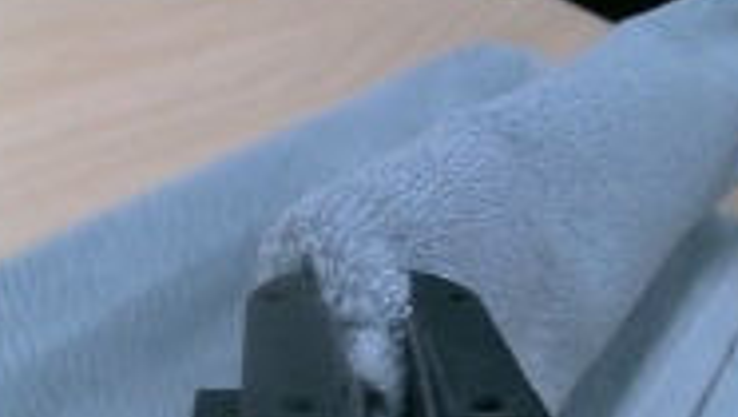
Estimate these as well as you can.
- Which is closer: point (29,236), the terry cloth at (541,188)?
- the terry cloth at (541,188)
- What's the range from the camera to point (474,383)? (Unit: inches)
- 3.3 inches
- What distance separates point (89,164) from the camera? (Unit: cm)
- 31.0 centimeters
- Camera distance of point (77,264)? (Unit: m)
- 0.230 meters
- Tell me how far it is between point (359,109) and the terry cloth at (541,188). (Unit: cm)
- 17.1 centimeters
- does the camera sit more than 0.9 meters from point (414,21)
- no
